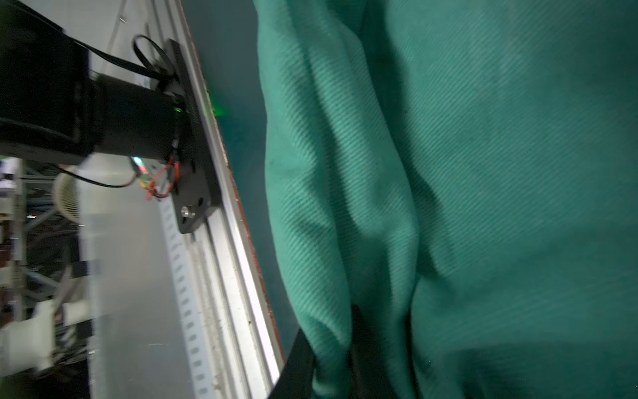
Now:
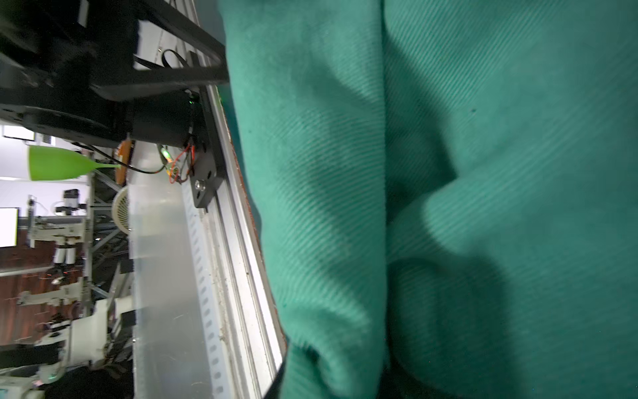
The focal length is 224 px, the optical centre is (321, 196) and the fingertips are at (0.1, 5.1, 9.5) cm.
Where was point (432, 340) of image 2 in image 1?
out of view
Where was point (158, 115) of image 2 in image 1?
[133, 124]
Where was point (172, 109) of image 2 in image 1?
[151, 117]
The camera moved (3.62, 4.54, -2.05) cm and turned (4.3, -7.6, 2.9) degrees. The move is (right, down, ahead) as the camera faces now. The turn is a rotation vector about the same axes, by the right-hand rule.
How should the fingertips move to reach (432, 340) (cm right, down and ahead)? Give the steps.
In image 1: out of view, so can't triangulate
Depth by eye ≈ 8.3 cm
Right of the camera ≈ 4.2 cm
Down from the camera ≈ 5.0 cm
Offset = (right, down, depth) − fingertips = (4.2, 5.0, 8.3) − (0.1, 5.1, 9.5) = (4.1, -0.1, -1.2) cm
Between the fingers? maybe
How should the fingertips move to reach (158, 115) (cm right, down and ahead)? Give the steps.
In image 1: (133, 124)
Lens distortion: small
Without the rotation = (133, 124) rotated by (-4.3, 7.6, -2.9) degrees = (179, 156)
Parallax in y = 156 − 115 = 41 px
Pixels from centre = 156 − 196 = -40 px
Depth = (focal length × move down − pixels from centre × move ahead) / parallax = (224 × 4.54 − (-40) × (-2.05)) / 41 = (1016.96 − 82) / 41 = 934.96 / 41 = 22.8 cm
Right of the camera ≈ -16.7 cm
Down from the camera ≈ -7.7 cm
Offset = (right, down, depth) − fingertips = (-16.7, -7.7, 22.8) − (0.1, 5.1, 9.5) = (-16.8, -12.8, 13.3) cm
Between the fingers? no
